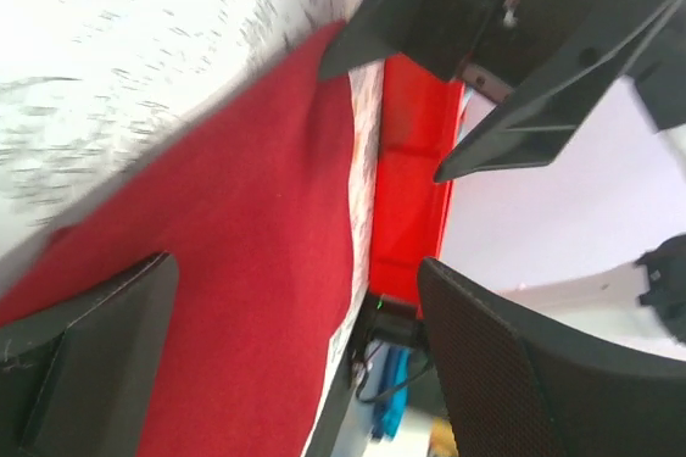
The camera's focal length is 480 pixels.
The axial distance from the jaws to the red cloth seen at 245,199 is 4 cm.
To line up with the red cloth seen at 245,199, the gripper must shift left.
